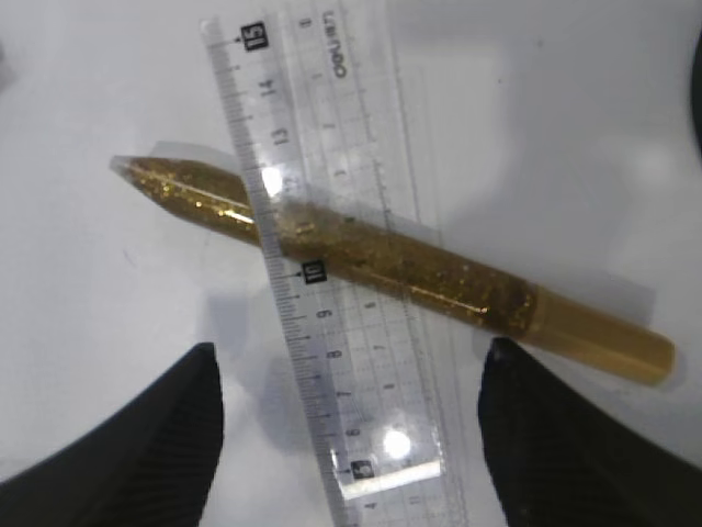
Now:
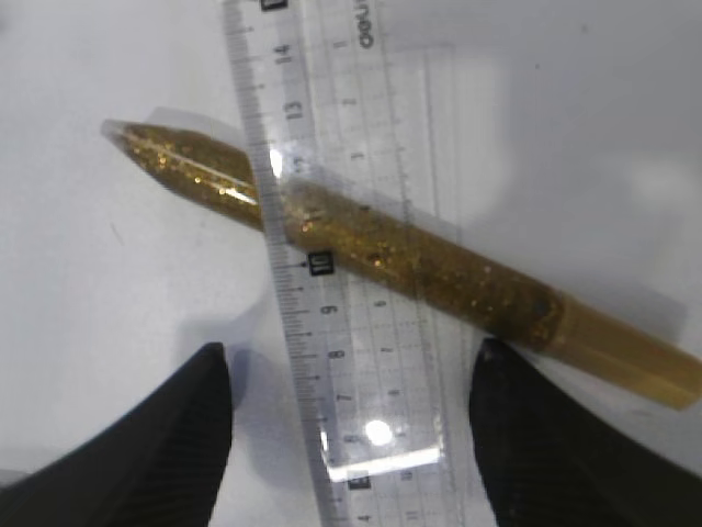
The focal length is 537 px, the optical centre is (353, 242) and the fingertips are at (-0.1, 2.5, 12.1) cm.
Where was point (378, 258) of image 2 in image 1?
[366, 264]
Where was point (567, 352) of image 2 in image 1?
[544, 339]
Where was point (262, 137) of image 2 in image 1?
[254, 162]
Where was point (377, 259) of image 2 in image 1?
[365, 265]
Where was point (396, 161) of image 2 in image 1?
[375, 176]
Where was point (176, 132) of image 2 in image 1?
[176, 162]
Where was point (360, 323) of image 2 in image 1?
[353, 324]
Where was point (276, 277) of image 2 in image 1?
[275, 287]
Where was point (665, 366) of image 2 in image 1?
[636, 347]
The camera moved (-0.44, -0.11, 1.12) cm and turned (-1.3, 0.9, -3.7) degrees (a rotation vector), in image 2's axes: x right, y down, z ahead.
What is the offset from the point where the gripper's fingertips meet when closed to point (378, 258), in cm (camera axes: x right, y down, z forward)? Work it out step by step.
Match in image 1: (366, 264)
Lens distortion: small
Without the rotation = (366, 264) rotated by (1.3, -0.9, 3.7) degrees = (357, 252)
Shift in x = 357 - 378 = -21 px
Pixels from centre = 357 - 353 = 4 px
Depth = (focal length · move right - pixels from centre · move ahead) / shift = (537 · (-0.44) - 4 · 1.12) / (-21) = (-236.28 - 4.48) / (-21) = -240.76 / (-21) = 11.5 cm
Right of the camera = (x - centre x) · depth / focal length = (378 - 353) · 11.5 / 537 = 0.5 cm
Down from the camera = (y - centre y) · depth / focal length = (258 - 242) · 11.5 / 537 = 0.3 cm
Offset = (right, down, depth) - fingertips = (0.5, 0.3, 11.5) - (-0.1, 2.5, 12.1) = (0.6, -2.2, -0.6) cm
Between the fingers? no
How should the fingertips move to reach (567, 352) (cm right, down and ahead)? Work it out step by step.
Match in image 1: (544, 339)
Lens distortion: small
Without the rotation = (544, 339) rotated by (1.3, -0.9, 3.7) degrees = (528, 338)
Shift in x = 528 - 567 = -39 px
Pixels from centre = 528 - 353 = 175 px
Depth = (focal length · move right - pixels from centre · move ahead) / shift = (537 · (-0.44) - 175 · 1.12) / (-39) = (-236.28 - 196) / (-39) = -432.28 / (-39) = 11.1 cm
Right of the camera = (x - centre x) · depth / focal length = (567 - 353) · 11.1 / 537 = 4.4 cm
Down from the camera = (y - centre y) · depth / focal length = (352 - 242) · 11.1 / 537 = 2.3 cm
Offset = (right, down, depth) - fingertips = (4.4, 2.3, 11.1) - (-0.1, 2.5, 12.1) = (4.5, -0.2, -1.0) cm
Between the fingers? maybe
